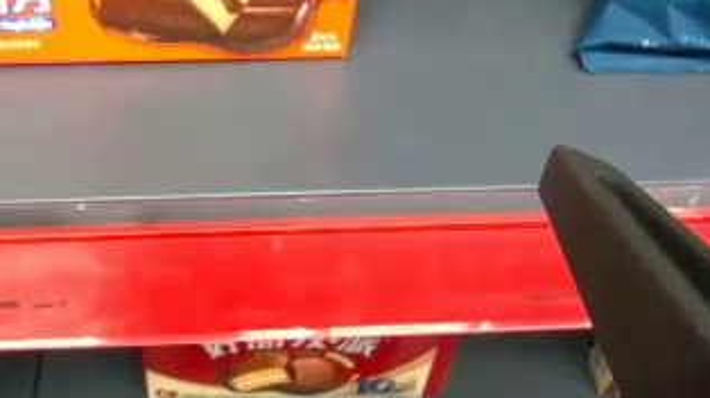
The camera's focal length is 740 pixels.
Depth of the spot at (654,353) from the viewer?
4.0 inches
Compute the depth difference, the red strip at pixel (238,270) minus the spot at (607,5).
-3.5 inches
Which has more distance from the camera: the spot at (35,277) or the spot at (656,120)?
the spot at (656,120)
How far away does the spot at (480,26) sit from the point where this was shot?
13.1 inches
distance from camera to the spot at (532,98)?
11.7 inches
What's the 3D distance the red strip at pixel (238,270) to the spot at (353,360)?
16.8 inches
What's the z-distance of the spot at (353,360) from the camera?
25.4 inches
